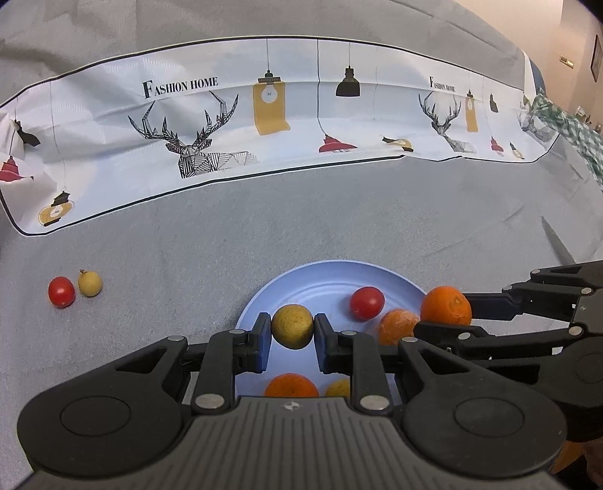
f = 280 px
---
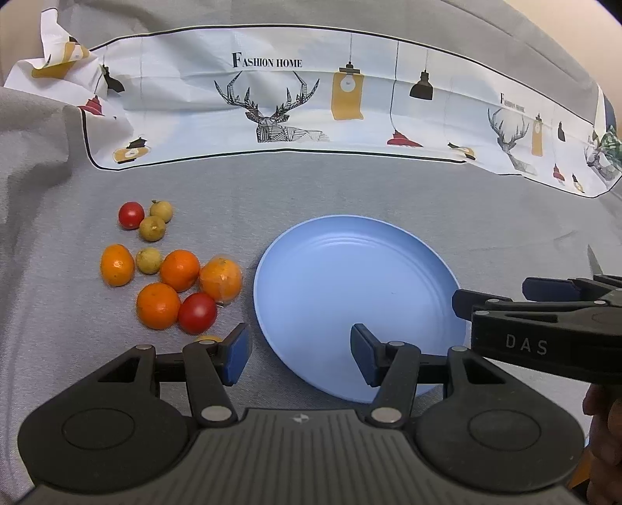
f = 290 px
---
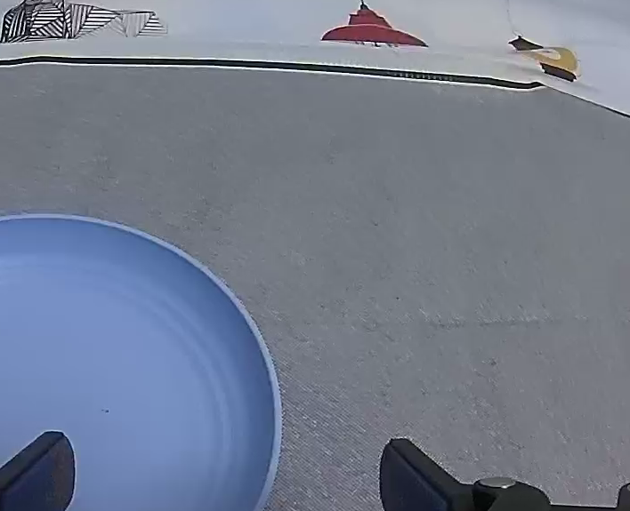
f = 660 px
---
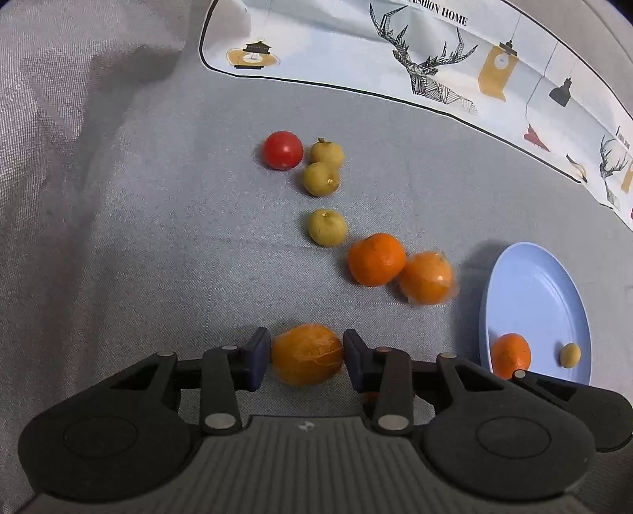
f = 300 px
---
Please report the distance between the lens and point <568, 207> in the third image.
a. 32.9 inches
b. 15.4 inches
b.
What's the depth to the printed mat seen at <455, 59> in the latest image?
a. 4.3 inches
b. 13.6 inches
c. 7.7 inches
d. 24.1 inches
b.
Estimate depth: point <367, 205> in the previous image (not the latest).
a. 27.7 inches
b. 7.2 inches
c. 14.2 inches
c.
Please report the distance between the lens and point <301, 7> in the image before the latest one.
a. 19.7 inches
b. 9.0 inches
a.
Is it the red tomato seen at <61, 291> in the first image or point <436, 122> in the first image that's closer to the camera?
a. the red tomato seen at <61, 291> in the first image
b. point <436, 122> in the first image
a.
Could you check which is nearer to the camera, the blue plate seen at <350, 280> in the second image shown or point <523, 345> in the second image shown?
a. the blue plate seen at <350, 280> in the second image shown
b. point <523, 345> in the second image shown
b.
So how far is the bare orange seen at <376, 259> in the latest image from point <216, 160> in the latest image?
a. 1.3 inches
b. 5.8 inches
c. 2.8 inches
b.
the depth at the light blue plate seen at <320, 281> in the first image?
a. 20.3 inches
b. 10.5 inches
b.
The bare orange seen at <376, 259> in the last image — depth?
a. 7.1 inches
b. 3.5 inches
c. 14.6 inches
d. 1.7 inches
a.
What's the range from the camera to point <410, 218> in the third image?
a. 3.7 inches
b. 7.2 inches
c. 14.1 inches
c.
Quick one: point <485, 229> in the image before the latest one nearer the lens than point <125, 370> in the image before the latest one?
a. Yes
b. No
b.
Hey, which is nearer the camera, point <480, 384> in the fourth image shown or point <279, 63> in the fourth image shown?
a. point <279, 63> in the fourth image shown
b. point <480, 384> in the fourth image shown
b.
